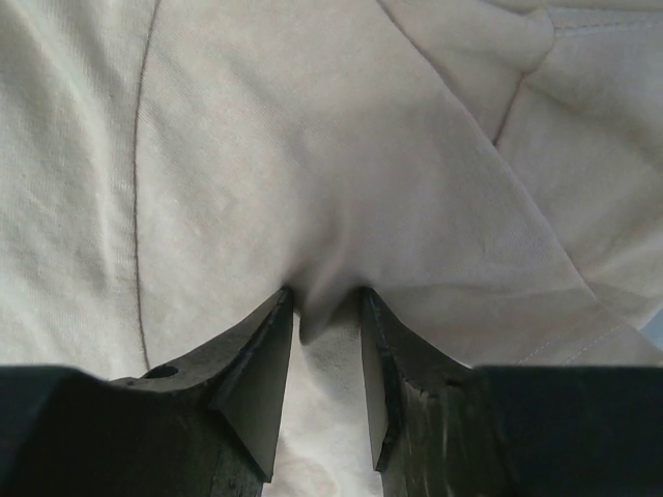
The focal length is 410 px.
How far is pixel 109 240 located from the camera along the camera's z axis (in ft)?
0.445

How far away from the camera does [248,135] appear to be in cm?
12.0

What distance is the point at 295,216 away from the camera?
5.11 inches

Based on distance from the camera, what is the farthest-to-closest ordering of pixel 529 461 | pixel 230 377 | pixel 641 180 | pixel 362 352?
pixel 362 352 → pixel 641 180 → pixel 230 377 → pixel 529 461

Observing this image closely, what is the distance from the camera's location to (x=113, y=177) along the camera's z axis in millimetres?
126

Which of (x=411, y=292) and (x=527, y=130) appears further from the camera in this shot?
(x=411, y=292)

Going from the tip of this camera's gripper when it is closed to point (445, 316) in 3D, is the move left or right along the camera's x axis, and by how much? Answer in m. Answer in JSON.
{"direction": "right", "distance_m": 0.043}

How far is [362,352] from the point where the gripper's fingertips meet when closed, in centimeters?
2.5

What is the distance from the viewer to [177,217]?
0.130 m

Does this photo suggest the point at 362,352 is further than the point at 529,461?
Yes

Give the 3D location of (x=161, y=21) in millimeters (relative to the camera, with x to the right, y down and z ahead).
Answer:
(-48, -60, 108)

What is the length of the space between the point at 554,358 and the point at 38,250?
0.591 feet

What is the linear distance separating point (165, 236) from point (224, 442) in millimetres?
82

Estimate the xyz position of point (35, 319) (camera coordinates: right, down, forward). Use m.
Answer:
(-0.109, 0.026, 0.144)

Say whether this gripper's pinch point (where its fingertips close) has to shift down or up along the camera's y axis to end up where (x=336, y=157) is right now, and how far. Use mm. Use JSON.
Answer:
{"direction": "up", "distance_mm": 45}

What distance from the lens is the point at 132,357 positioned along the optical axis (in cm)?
15.5

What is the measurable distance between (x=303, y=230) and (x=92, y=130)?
0.070 meters

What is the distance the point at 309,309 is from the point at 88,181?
0.083 metres

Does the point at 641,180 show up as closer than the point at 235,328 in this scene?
No

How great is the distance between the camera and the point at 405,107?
116mm

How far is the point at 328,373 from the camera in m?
0.159

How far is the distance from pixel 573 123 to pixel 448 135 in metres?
0.038

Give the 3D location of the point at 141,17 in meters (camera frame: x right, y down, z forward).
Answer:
(-0.053, -0.061, 0.107)

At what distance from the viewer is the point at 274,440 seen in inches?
4.58

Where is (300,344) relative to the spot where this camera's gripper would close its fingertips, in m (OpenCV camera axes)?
(-0.009, 0.018, 0.004)

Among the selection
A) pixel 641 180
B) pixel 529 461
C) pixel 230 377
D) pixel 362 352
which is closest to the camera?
pixel 529 461

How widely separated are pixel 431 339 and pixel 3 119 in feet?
0.493
